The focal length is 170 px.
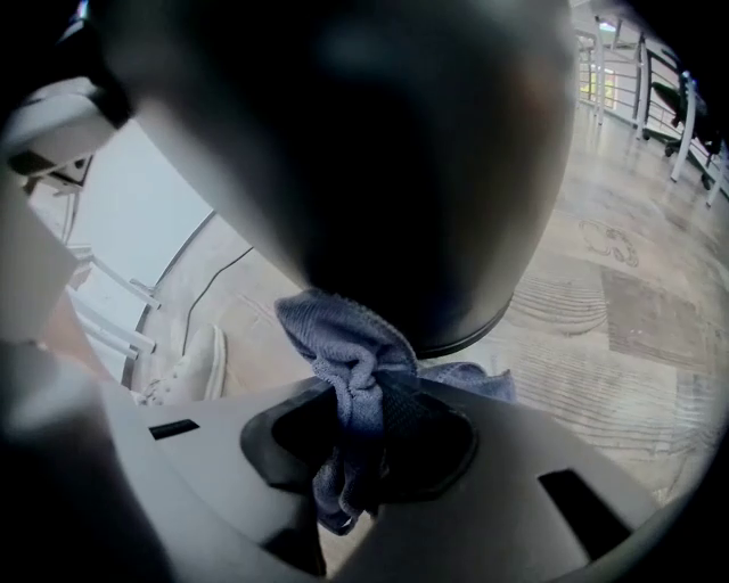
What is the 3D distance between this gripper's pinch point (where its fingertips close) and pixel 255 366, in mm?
186

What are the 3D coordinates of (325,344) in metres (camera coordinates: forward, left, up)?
(0.092, 0.021, -0.031)

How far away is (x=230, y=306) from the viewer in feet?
1.043

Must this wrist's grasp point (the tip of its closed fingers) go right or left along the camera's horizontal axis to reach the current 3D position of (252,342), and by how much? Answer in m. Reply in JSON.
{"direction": "left", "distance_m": 0.165}

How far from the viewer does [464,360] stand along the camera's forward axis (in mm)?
129

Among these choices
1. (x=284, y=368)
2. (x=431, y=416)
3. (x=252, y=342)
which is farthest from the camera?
(x=252, y=342)

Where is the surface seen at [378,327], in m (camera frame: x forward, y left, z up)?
(0.093, -0.009, -0.021)

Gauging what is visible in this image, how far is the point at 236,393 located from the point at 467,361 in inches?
11.67

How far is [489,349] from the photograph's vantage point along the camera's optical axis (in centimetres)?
12.4

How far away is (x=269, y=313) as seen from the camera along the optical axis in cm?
25.5

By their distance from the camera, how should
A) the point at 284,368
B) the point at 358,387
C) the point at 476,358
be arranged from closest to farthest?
the point at 358,387 < the point at 476,358 < the point at 284,368

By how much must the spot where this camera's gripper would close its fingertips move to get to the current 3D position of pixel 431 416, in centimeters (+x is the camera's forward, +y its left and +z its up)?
(-5.2, -3.3, 0.4)

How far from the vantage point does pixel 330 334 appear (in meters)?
0.093

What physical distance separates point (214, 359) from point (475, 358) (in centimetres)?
35.8

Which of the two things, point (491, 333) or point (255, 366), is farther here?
point (255, 366)

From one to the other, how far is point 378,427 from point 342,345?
0.055 meters

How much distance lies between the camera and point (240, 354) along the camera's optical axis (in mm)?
232

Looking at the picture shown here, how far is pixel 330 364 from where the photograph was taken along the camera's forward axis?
0.296ft

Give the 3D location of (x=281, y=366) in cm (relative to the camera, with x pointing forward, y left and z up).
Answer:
(19.4, 10.1, -9.7)

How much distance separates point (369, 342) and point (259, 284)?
1.008ft

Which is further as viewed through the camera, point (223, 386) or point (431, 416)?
point (223, 386)

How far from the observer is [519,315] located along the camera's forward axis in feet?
0.409

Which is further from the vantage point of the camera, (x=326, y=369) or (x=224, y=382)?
(x=224, y=382)

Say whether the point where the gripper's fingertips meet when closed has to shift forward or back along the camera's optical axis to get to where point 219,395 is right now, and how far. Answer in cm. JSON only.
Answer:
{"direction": "forward", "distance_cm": 9.1}

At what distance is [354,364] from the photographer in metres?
0.088

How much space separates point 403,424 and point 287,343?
184mm

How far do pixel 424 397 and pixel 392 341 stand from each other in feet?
0.119
